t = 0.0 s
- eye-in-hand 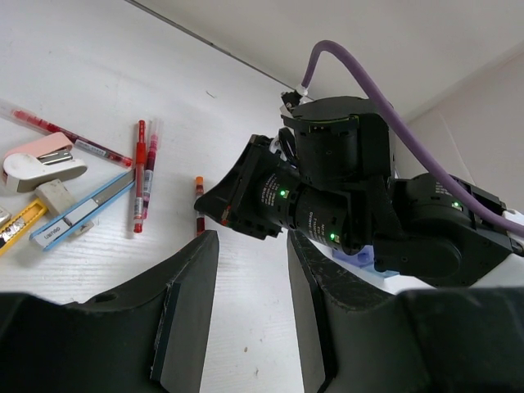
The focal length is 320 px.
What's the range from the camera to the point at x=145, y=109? 406 mm
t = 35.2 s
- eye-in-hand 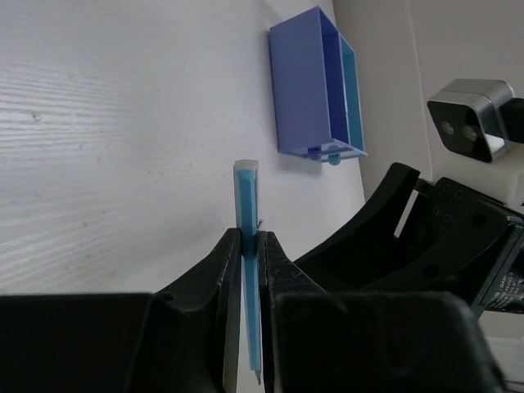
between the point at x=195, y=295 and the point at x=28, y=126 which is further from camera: The point at x=28, y=126
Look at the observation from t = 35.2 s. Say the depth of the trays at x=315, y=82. 376 mm
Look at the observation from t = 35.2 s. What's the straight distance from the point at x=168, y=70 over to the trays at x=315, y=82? 182 mm
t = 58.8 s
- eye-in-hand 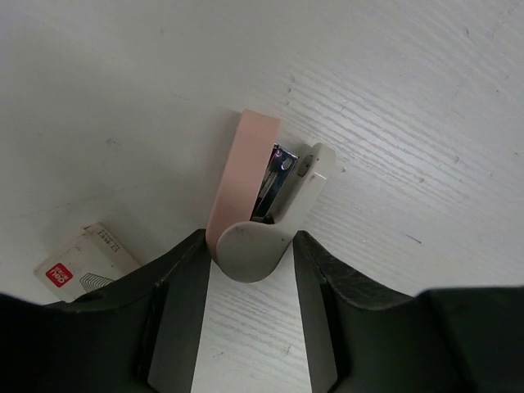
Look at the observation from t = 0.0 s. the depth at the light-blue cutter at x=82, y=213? 281 mm
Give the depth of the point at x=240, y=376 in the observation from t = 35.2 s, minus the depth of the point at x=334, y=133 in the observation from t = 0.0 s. 90 mm
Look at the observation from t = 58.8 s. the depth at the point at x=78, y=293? 137 mm
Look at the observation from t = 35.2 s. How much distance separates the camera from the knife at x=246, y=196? 137 mm
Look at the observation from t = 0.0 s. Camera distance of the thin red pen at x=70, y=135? 323 mm
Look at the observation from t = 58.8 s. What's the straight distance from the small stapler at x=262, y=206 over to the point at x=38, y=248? 106 mm
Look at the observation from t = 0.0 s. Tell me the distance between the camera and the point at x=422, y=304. 33 mm
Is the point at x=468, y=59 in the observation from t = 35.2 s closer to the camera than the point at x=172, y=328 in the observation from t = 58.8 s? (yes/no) No
